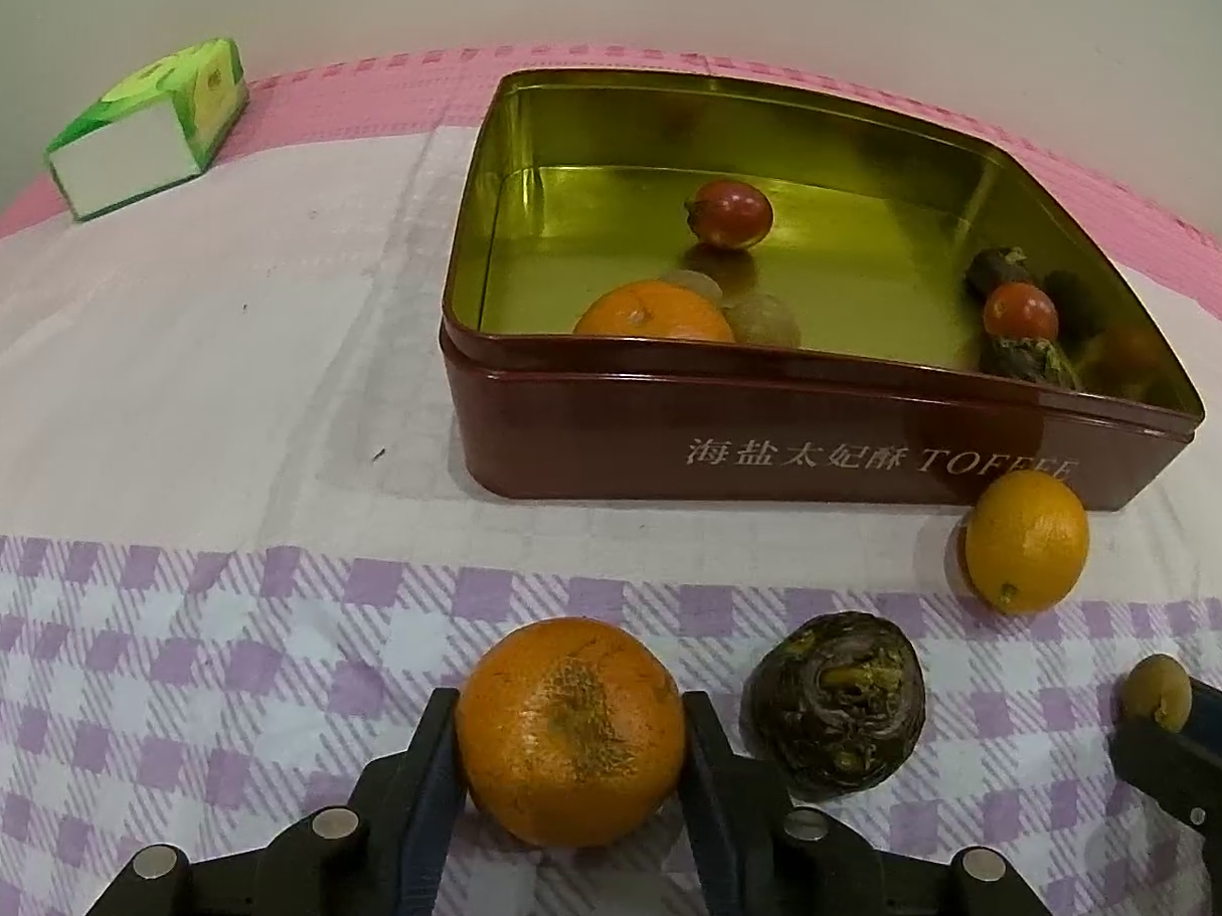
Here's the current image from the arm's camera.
Please work out how wide the orange tangerine is. Report lengths in metres.

I'd put it at 0.038m.

What's the range from the camera to the dark wrinkled fruit in metres?

I'd estimate 0.107m.

